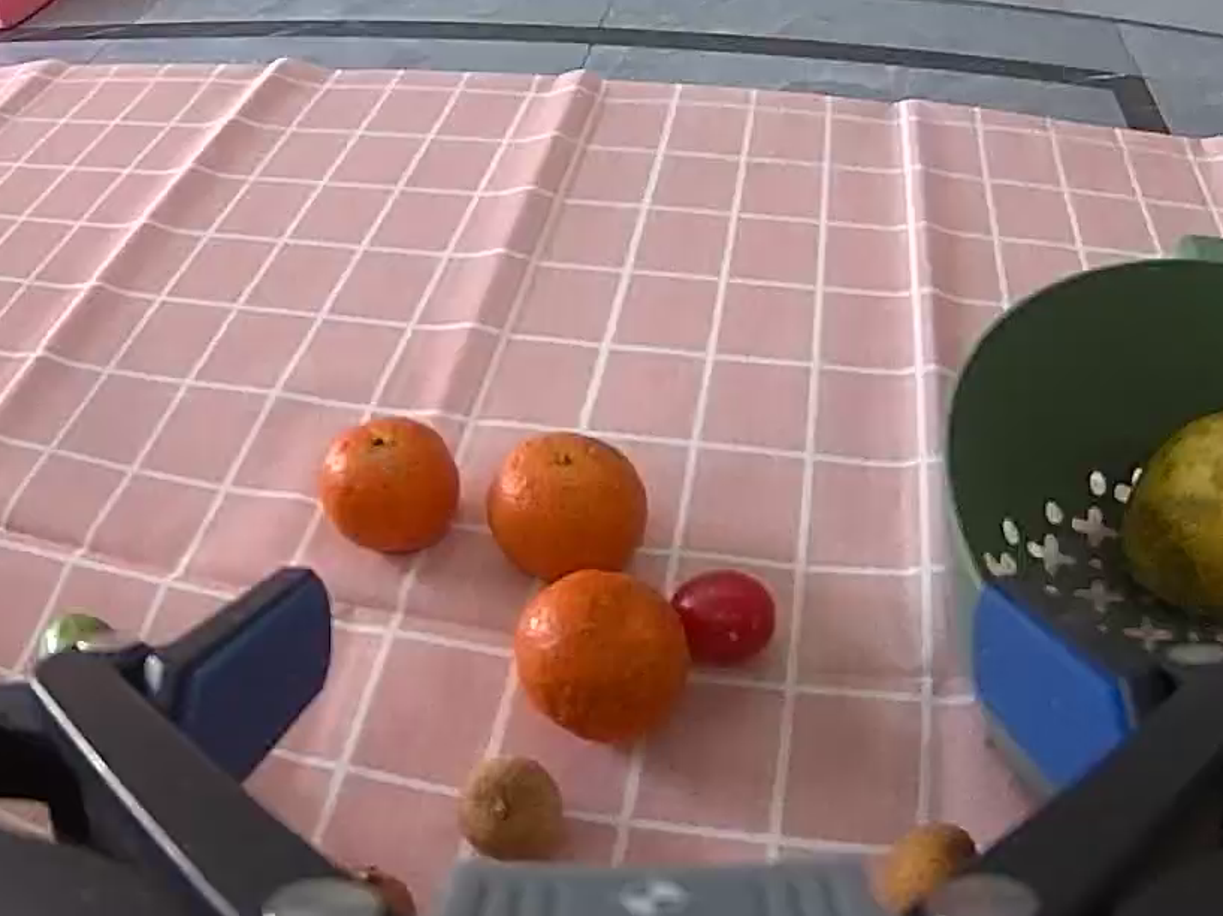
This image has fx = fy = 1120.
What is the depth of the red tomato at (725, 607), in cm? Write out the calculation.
Real span ≈ 2.7 cm
Opposite edges: (711, 571), (747, 663)
Span in pixels = √((747 - 711)² + (663 - 571)²) = 99 px
Distance = focal length · real span / span in pixels = 1120 · 2.7 / 99 = 30.5 cm
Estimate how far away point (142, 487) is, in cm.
35.4
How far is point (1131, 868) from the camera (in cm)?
6.0
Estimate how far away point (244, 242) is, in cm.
46.4
